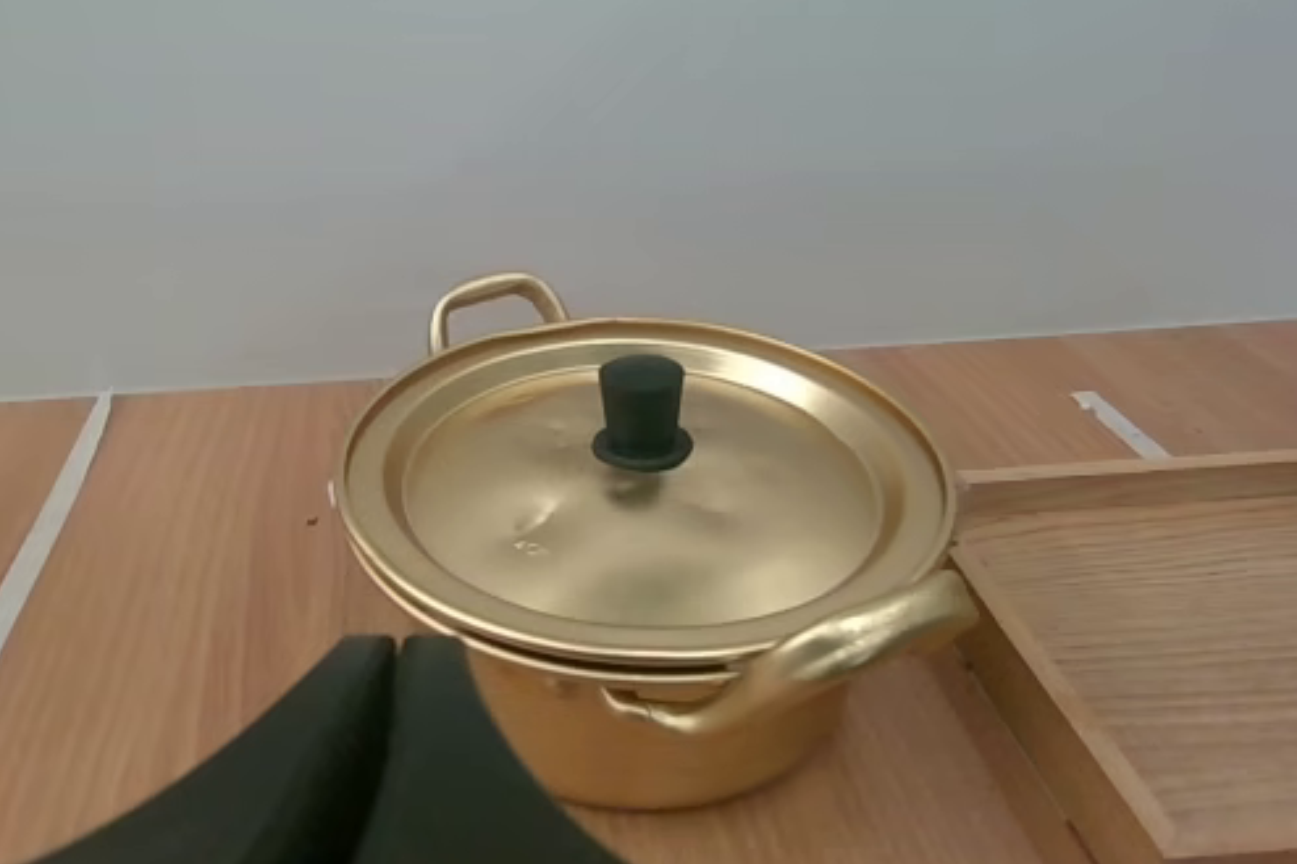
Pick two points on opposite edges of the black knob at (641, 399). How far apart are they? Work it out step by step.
Real size ≈ 3.2 cm
Edge pixels: (641, 355), (641, 474)
Apparent size = 474 - 355 = 119 px
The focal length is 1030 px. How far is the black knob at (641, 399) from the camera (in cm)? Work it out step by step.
Depth = focal length * real size / apparent size = 1030 * 3.2 / 119 = 27.7 cm
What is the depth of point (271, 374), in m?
0.493
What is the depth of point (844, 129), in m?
0.454
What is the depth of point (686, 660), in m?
0.218
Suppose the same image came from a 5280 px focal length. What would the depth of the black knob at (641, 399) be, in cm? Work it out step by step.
Depth = focal length * real size / apparent size = 5280 * 3.2 / 119 = 142.0 cm
